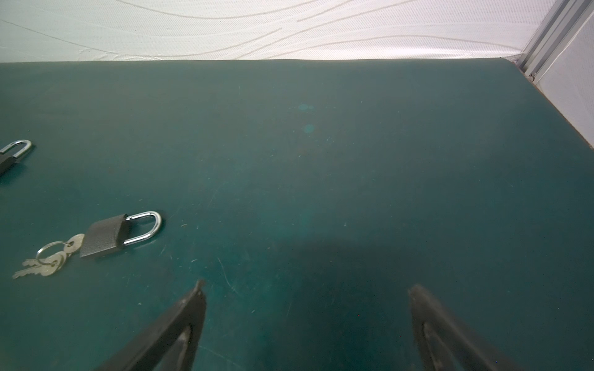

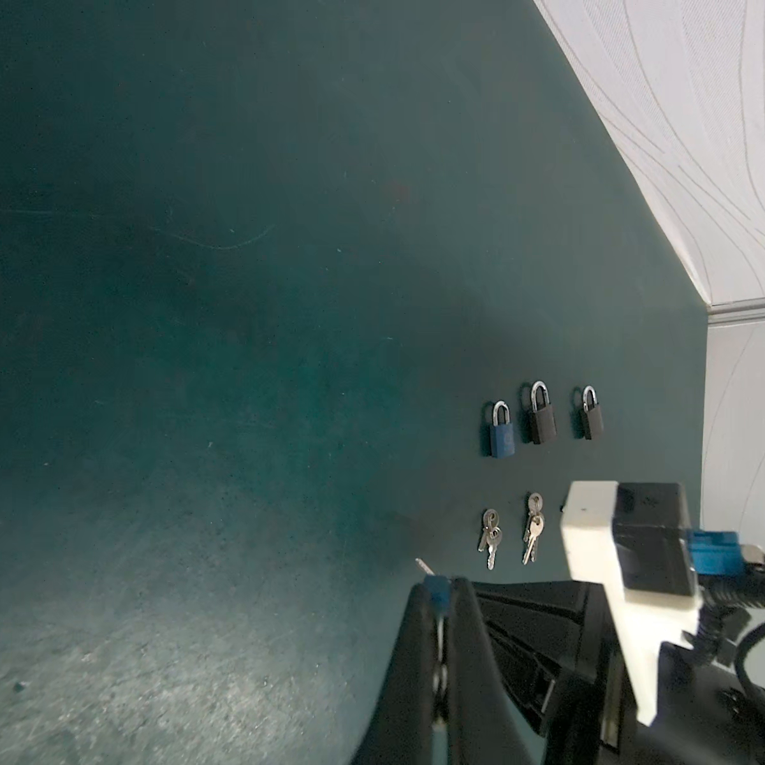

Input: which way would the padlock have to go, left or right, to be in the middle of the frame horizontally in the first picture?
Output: right
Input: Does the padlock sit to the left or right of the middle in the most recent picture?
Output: right
